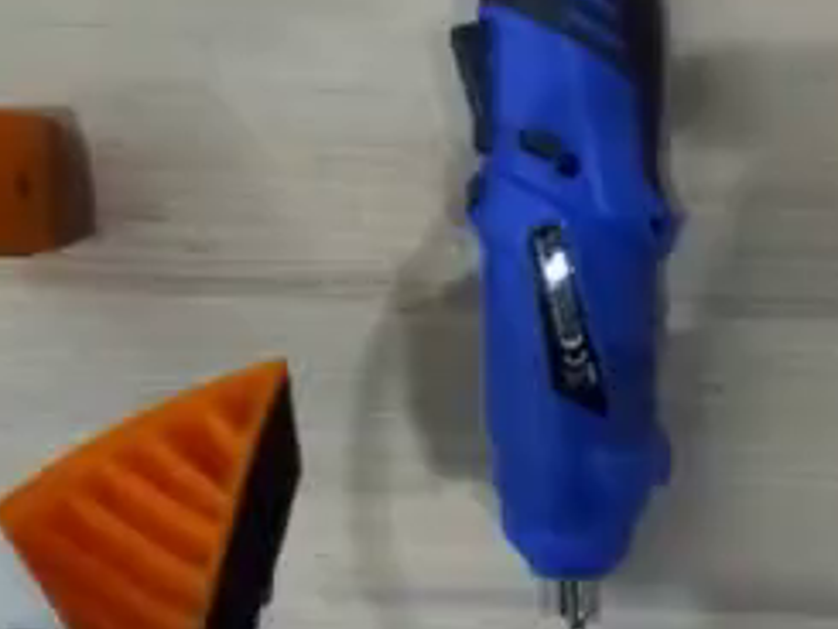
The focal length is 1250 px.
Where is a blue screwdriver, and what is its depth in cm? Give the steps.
Pixel: (566, 42)
Edges: (476, 232), (674, 218)
Size in pixels = √((674 - 476)² + (232 - 218)²) = 198 px
True size ≈ 5.2 cm
Distance = focal length · true size / size in pixels = 1250 · 5.2 / 198 = 32.8 cm
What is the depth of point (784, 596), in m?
0.370
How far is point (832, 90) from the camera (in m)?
0.354
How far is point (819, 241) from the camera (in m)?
0.358
